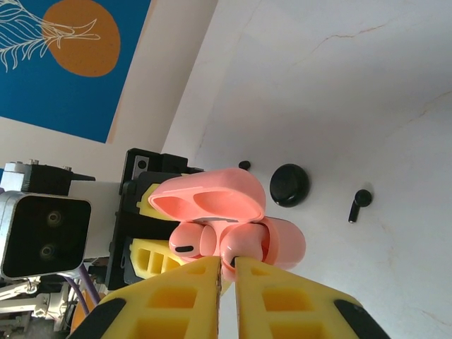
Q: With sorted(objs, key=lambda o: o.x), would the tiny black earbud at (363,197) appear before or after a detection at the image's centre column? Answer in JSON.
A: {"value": "after"}
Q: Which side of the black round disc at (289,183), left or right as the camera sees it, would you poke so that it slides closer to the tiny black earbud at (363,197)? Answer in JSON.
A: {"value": "left"}
